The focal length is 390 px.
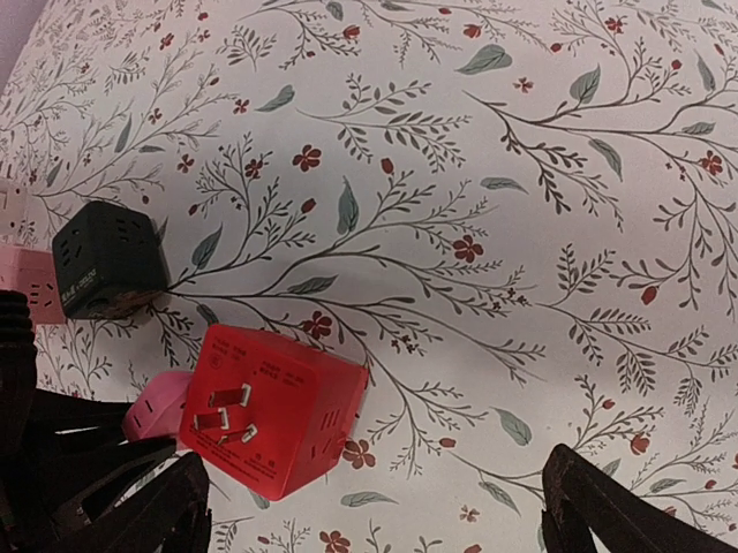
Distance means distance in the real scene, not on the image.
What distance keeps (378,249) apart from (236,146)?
0.117m

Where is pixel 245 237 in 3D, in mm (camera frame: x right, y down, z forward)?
(-74, -22, 225)

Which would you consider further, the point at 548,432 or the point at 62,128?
the point at 62,128

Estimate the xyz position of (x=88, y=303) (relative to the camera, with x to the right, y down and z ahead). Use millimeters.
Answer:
(-165, 17, 189)

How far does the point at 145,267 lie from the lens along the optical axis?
0.216 meters

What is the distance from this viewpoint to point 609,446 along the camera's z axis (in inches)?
6.57

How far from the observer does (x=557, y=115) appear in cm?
18.9

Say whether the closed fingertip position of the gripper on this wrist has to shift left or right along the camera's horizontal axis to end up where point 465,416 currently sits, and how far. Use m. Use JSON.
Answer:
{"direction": "right", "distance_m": 0.047}

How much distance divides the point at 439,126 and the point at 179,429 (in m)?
0.203

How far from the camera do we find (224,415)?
5.80 inches

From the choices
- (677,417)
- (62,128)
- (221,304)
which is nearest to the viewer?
(677,417)

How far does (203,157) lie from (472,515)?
273mm

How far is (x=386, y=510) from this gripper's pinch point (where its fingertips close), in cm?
12.5

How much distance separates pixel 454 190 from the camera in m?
0.199

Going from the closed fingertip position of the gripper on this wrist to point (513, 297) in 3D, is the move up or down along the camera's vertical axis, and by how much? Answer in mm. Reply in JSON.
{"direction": "up", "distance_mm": 41}

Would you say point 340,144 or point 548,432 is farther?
point 340,144

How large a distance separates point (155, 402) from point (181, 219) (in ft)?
0.425

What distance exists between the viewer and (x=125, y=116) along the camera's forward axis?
267 mm

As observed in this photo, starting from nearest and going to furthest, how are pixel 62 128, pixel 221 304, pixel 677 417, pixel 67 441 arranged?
pixel 67 441 < pixel 677 417 < pixel 221 304 < pixel 62 128

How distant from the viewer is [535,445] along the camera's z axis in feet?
0.580

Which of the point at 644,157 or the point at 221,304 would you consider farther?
the point at 221,304

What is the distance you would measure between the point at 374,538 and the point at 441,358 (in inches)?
4.47

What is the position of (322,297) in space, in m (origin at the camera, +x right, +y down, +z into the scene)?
(-0.026, 0.012, 0.210)

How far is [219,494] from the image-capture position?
0.215 m

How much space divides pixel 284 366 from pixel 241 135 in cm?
16.1

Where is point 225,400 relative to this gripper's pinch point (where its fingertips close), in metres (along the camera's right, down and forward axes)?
(-0.058, -0.004, 0.048)

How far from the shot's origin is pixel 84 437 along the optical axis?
142mm
